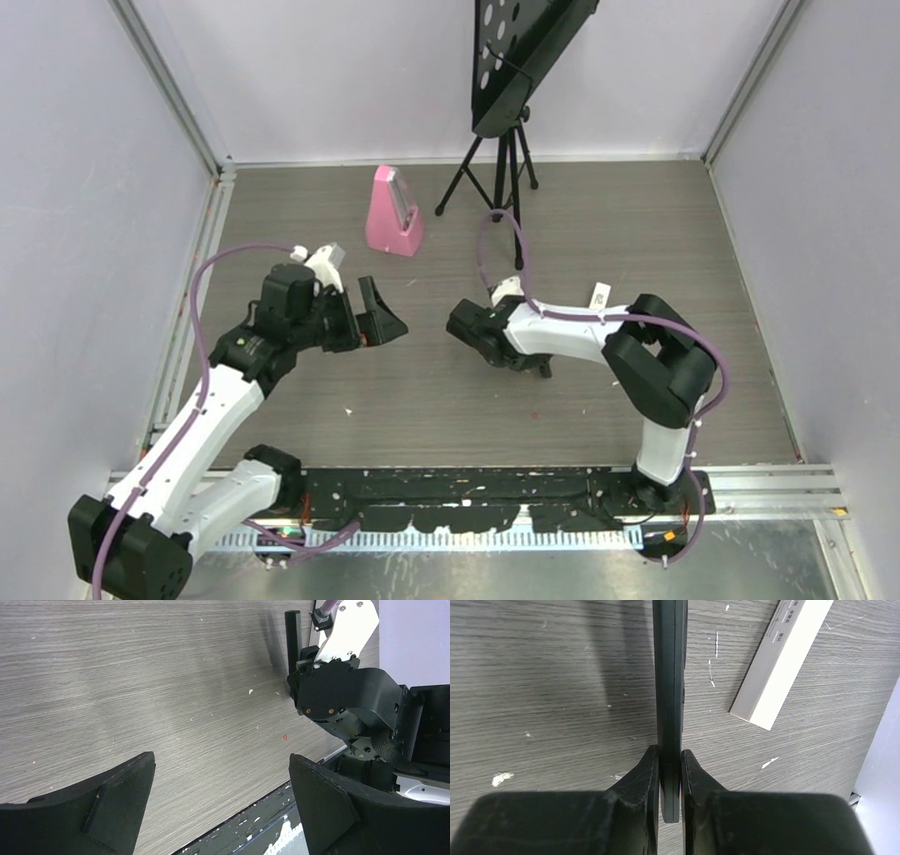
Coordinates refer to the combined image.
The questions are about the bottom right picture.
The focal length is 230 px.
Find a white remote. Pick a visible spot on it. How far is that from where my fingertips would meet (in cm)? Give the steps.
Where the fingertips would meet: at (671, 754), depth ≈ 14.9 cm
White remote: at (779, 658), depth ≈ 16.6 cm
Ahead = object depth - fingertip depth = 16.6 - 14.9 = 1.7 cm
Right of the fingertips ≈ 7.8 cm
Down from the fingertips ≈ -6.7 cm
Distance = sqrt(ahead^2 + right^2 + down^2) = sqrt(1.7^2 + 7.8^2 + (-6.7)^2) = 10.4 cm
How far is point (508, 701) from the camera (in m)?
0.110
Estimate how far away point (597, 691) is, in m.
0.130
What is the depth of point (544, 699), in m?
0.118
